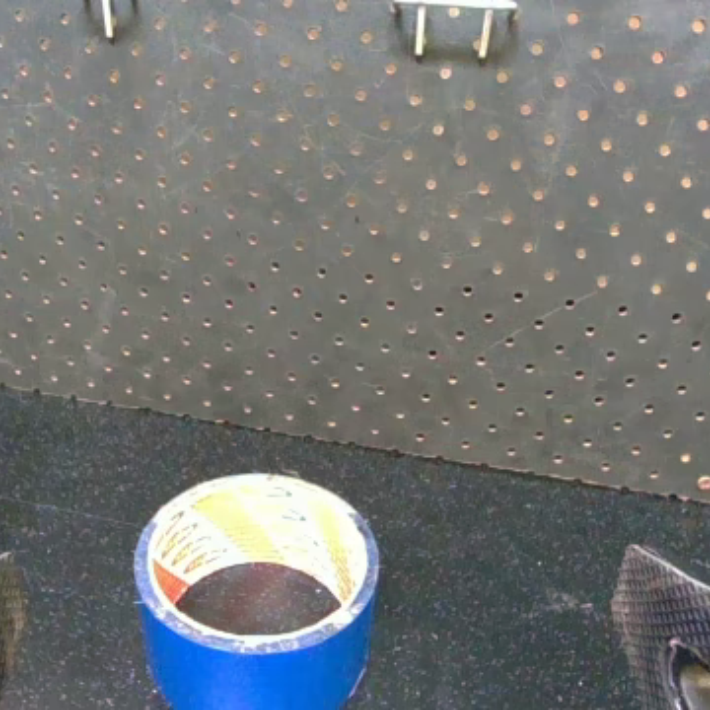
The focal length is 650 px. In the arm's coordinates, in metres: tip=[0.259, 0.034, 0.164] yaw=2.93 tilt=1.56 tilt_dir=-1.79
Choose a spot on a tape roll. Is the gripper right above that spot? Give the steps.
Tape roll: pixel (259, 580)
Spot straight below the gripper: below the picture
Gap right in the picture ≈ -0.021 m
Gap up in the picture ≈ 0.137 m
Picture right, in the arm's axes = (cos(yaw), sin(yaw)) = (cos(2.93), sin(2.93)) = (-0.978, 0.210)
Picture up, in the arm's axes = (-sin(yaw), cos(yaw)) = (-0.210, -0.978)
Move = gap right × picture right + gap up × picture up = -0.021 × (-0.978, 0.210) + 0.137 × (-0.210, -0.978) = (-0.008, -0.138) m
New position = tip + move = (0.259, 0.034) + (-0.008, -0.138) = (0.251, -0.104) m
Distance to move = √((-0.008)² + (-0.138)²) = 0.138 m
Lined up (within 0.02 m)? 0.138 ≥ 0.02, so no
